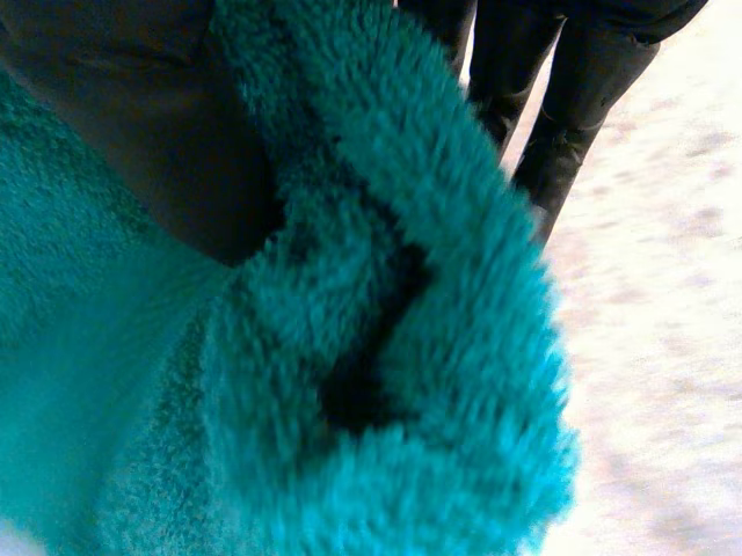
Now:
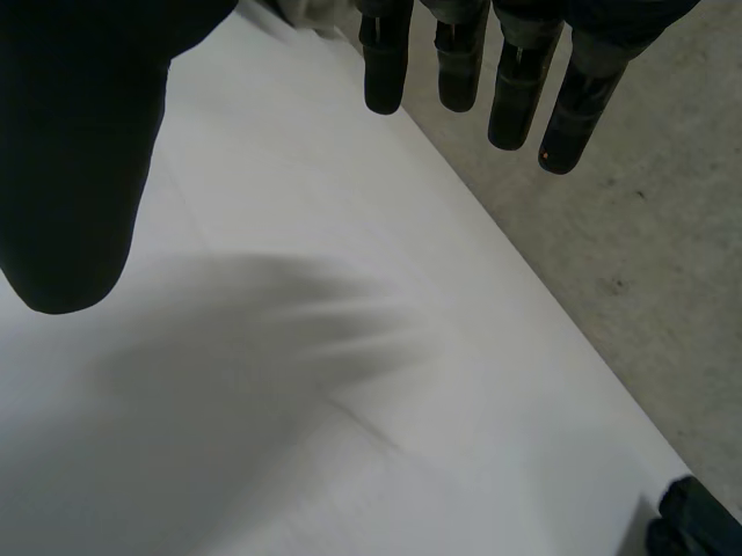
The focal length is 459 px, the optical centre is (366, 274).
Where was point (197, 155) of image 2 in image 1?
out of view
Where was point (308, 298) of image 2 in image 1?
out of view
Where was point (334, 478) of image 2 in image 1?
out of view
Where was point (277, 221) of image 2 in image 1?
out of view
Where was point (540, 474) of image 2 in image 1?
out of view
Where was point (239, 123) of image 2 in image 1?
out of view
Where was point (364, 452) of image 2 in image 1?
out of view
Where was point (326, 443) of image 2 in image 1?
out of view
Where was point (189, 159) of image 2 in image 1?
out of view
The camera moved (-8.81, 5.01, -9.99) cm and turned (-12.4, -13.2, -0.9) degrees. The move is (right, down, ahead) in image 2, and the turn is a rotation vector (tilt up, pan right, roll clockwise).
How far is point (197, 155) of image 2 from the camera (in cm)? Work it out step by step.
Match in image 1: out of view, so can't triangulate
Depth by eye ≈ 25.3 cm
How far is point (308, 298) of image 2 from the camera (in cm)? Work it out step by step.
Match in image 1: out of view, so can't triangulate
Depth by eye ≈ 23.9 cm
